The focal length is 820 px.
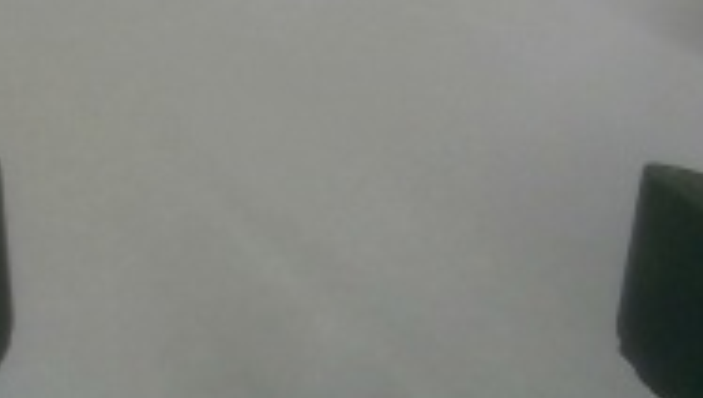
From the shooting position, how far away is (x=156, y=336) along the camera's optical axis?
6.09 inches

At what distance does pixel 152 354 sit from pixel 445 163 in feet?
0.25

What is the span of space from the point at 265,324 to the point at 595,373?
0.06 meters

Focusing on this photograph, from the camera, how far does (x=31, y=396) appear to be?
146mm

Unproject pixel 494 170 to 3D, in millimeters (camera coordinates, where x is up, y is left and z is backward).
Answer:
(6, -30, -182)

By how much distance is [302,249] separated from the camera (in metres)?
0.17

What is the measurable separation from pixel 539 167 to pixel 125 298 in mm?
92

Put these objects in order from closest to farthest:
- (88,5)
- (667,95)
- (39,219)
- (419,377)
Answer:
1. (419,377)
2. (39,219)
3. (667,95)
4. (88,5)

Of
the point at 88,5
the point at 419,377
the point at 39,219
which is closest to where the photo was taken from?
the point at 419,377

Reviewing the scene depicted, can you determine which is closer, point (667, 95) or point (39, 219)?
point (39, 219)

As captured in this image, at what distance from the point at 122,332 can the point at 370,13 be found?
0.353 ft

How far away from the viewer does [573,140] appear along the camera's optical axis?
187 mm

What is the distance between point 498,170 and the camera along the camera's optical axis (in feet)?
0.60

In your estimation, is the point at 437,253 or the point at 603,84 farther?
the point at 603,84

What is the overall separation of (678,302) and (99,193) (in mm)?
124

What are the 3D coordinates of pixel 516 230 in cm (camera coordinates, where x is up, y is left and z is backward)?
(-0.6, -3.3, -17.2)

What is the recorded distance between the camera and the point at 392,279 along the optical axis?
164 millimetres

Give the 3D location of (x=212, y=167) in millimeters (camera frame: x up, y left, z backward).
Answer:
(7, 32, -182)

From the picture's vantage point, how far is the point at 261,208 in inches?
6.88

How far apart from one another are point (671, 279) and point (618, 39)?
127 millimetres

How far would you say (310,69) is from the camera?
20.2 centimetres

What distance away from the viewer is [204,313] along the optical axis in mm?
158

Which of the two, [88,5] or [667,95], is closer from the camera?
[667,95]
